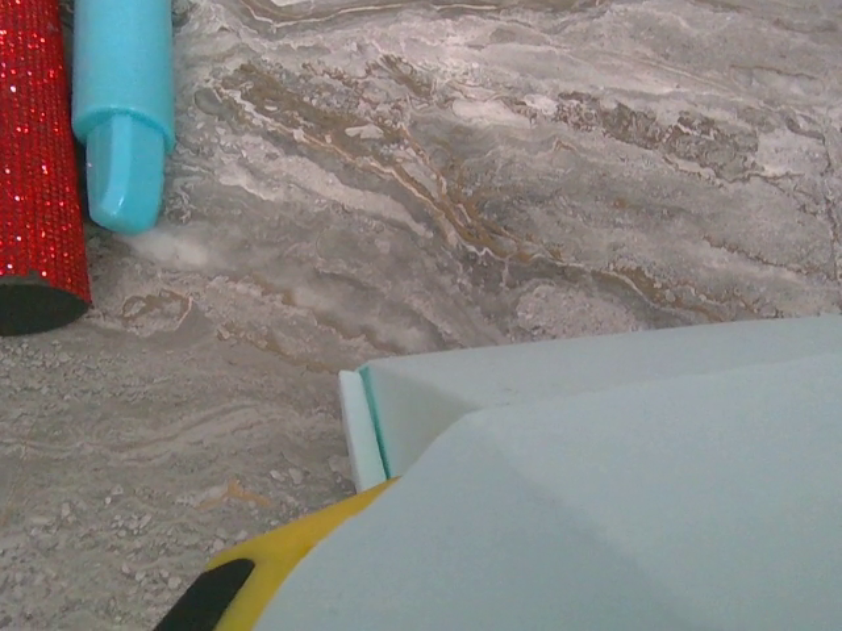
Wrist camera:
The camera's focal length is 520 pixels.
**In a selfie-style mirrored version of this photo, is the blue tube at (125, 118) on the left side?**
no

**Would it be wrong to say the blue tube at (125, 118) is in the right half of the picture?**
yes

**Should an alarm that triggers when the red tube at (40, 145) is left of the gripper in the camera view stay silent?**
no

